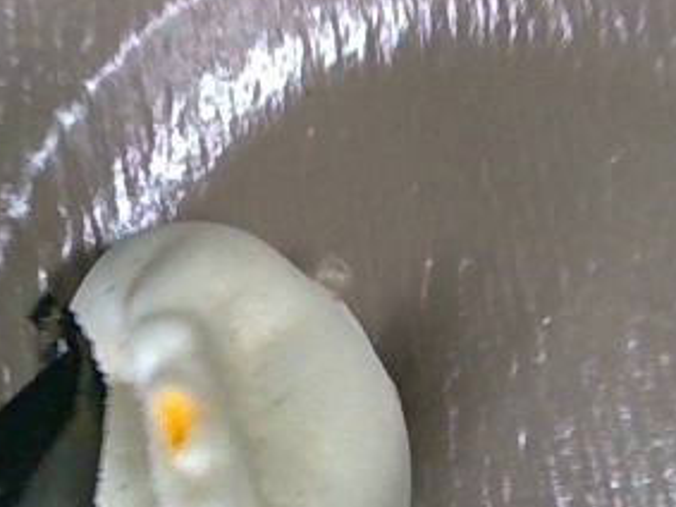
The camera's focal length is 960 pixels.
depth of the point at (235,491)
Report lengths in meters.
0.117 m

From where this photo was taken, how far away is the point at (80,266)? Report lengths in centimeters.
14.9 cm

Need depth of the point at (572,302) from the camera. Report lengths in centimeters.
15.7 cm

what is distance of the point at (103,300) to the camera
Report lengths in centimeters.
13.2 cm

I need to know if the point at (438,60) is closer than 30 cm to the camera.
yes

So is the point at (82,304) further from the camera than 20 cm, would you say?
no

